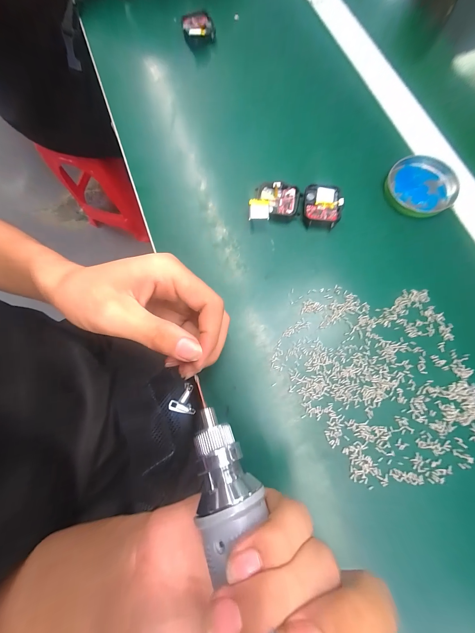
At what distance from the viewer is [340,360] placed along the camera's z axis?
20.9cm

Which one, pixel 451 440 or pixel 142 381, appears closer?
pixel 451 440

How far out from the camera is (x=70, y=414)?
27.3cm

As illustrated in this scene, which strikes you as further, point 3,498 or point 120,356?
point 120,356

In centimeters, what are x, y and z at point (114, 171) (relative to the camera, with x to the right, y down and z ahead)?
(-38.3, -44.9, 73.0)

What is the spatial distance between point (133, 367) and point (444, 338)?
1.160 feet

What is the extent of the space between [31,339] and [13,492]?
147 mm

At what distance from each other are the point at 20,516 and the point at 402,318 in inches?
14.90

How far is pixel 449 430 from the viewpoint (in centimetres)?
19.3

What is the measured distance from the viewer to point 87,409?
291mm

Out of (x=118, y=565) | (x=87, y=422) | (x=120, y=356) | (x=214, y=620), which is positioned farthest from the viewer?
(x=120, y=356)

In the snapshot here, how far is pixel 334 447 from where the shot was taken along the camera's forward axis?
19.4cm

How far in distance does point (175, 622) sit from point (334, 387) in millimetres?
166

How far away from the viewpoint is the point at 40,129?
57.2cm

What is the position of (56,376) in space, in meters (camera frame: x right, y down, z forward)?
(-0.211, 0.070, 0.274)

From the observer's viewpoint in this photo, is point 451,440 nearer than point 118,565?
No

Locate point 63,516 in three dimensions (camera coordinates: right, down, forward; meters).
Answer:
(-0.171, 0.197, 0.232)

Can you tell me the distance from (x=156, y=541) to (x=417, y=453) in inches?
7.87

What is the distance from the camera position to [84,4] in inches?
13.00

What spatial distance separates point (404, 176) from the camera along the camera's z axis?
0.249 meters

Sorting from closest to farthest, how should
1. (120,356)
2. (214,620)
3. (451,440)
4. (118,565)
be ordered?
(214,620) < (118,565) < (451,440) < (120,356)

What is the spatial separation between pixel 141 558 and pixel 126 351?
0.815 feet

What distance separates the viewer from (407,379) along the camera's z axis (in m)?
0.203
